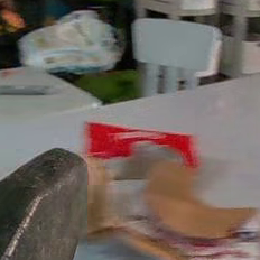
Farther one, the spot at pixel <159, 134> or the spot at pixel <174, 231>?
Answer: the spot at pixel <159, 134>
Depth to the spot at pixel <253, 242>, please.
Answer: roughly 326 millimeters
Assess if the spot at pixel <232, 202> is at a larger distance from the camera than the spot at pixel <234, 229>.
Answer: yes
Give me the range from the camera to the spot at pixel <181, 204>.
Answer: roughly 372 millimeters
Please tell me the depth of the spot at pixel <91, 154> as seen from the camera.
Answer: roughly 429 millimeters
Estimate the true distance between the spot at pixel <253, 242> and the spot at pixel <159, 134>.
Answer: roughly 154 millimeters
